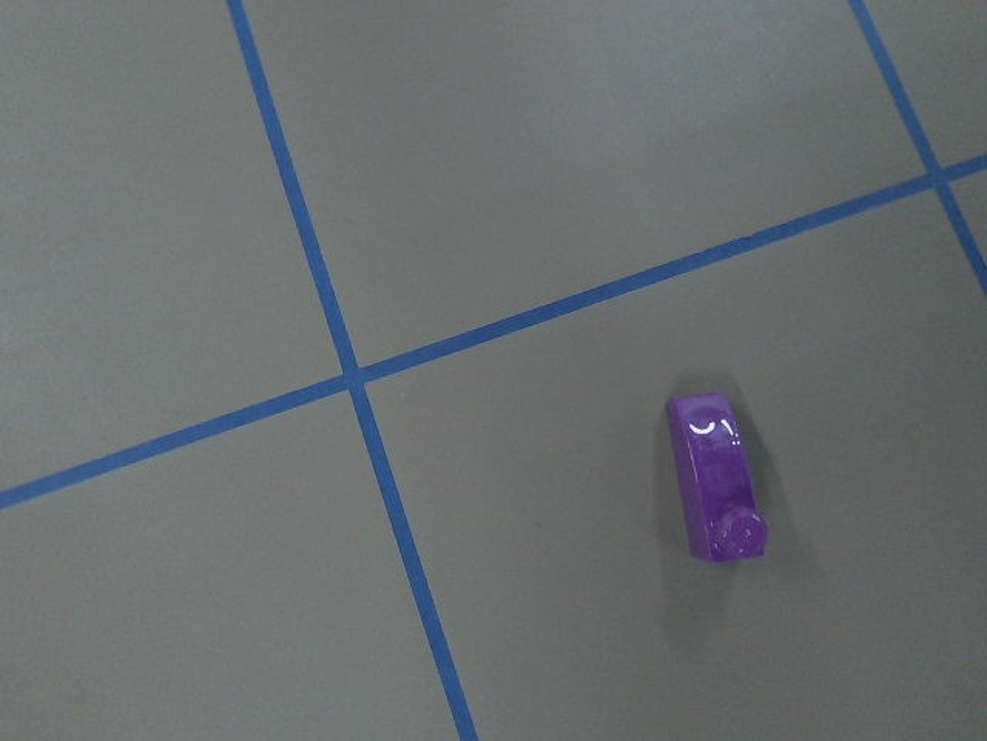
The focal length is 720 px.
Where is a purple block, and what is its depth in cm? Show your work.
Pixel: (728, 531)
Opposite edges: (703, 396), (732, 560)
Apparent size = √((732 - 703)² + (560 - 396)²) = 167 px
Physical size ≈ 9.4 cm
Distance from the camera = focal length · physical size / apparent size = 720 · 9.4 / 167 = 40.5 cm
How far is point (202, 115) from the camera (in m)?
0.466
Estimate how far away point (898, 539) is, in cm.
43.0
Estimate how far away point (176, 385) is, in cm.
43.9
